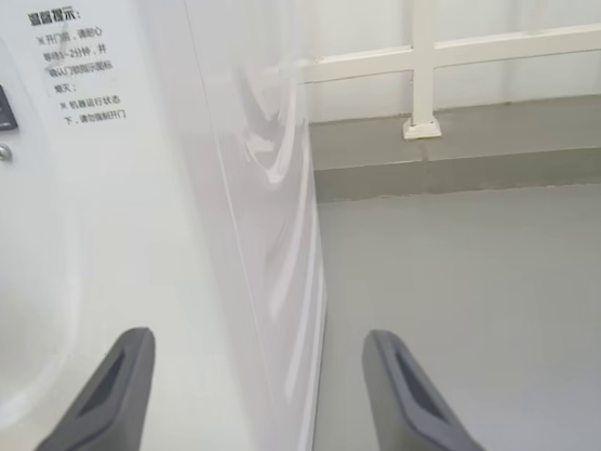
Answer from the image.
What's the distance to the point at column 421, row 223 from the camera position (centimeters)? 91.4 cm
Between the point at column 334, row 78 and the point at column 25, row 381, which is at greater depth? the point at column 334, row 78
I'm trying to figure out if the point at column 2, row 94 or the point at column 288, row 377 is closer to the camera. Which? the point at column 2, row 94
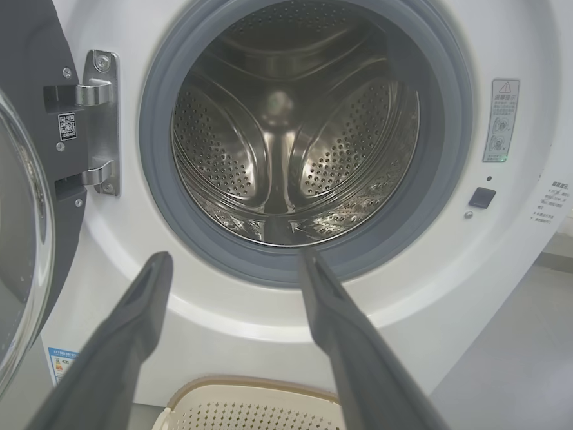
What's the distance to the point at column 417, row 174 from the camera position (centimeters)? 36.9 cm
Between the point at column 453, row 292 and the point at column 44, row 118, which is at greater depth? the point at column 453, row 292
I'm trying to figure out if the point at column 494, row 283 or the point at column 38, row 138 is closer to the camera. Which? the point at column 38, row 138
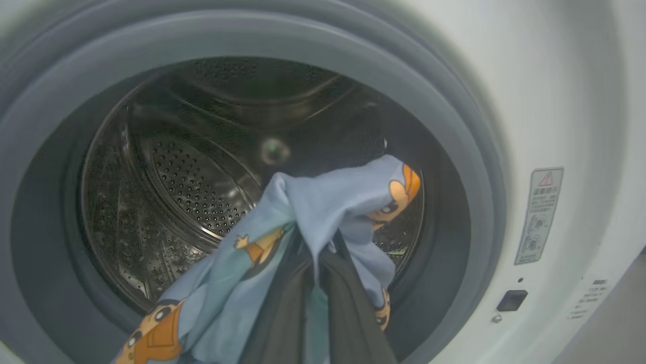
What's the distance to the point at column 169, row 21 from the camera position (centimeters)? 8.5 cm
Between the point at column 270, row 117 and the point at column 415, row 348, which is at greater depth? the point at column 270, row 117
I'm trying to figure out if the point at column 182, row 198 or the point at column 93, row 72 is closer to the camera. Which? the point at column 93, row 72
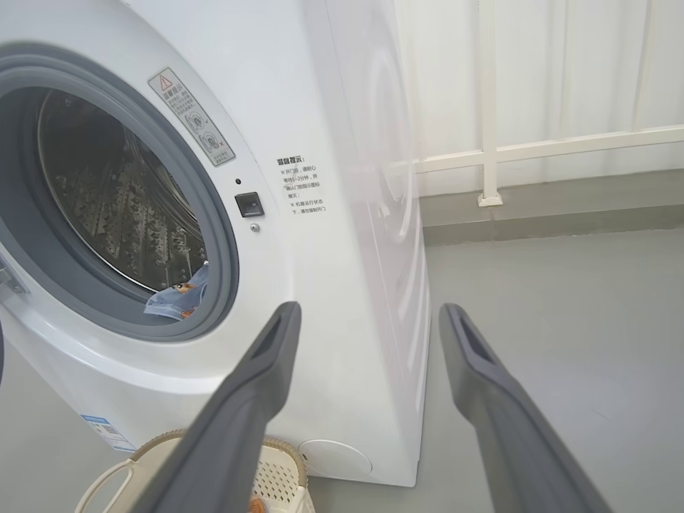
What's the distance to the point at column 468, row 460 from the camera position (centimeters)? 50.3 cm
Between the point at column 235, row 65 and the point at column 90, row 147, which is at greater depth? the point at column 90, row 147
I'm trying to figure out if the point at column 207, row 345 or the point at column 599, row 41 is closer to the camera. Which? the point at column 207, row 345
